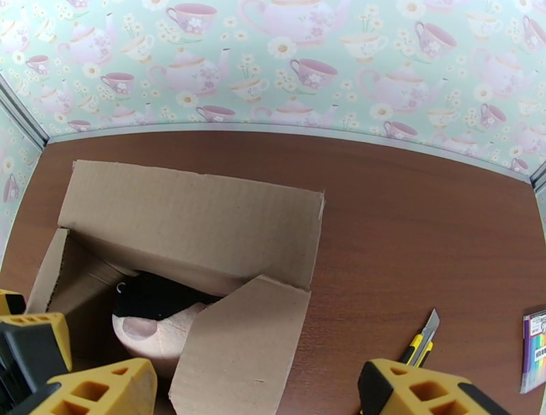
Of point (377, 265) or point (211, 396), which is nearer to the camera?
point (211, 396)

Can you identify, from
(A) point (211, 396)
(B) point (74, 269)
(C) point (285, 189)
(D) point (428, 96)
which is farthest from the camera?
(D) point (428, 96)

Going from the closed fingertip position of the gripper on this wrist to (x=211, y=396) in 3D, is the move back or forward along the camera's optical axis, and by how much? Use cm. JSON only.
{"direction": "forward", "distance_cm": 6.2}

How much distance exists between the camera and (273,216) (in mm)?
199

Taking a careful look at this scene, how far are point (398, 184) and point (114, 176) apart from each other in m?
0.375

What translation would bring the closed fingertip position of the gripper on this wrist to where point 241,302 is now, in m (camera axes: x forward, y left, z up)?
(0.085, 0.016, 0.003)

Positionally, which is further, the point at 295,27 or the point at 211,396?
the point at 295,27

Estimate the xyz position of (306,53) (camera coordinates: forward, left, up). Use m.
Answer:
(0.335, -0.058, 0.241)

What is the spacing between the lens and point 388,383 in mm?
70

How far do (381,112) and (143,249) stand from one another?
1.324 ft

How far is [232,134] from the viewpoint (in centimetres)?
44.5

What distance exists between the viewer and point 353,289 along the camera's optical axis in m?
0.341

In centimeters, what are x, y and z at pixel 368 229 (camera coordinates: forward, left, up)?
(37.0, -14.0, -0.1)

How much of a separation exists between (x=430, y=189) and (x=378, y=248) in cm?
14.3

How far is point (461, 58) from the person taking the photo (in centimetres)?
26.4

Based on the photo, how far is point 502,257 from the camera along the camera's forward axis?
337 mm

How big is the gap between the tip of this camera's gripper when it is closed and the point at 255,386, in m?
0.084

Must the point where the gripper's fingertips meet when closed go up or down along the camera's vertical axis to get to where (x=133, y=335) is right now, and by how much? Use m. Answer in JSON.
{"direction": "down", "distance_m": 0.043}

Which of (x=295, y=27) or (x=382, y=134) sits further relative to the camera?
(x=382, y=134)

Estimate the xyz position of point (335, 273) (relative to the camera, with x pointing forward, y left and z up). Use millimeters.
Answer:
(350, -89, -55)

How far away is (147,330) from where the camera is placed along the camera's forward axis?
0.724 feet

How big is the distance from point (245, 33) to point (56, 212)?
43.3cm

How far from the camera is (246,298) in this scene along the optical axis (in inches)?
6.97

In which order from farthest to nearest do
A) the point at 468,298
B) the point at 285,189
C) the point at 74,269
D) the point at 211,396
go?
1. the point at 468,298
2. the point at 74,269
3. the point at 285,189
4. the point at 211,396

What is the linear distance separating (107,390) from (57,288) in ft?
0.638

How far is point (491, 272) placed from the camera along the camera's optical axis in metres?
0.330

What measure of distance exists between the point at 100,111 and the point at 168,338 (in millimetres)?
471
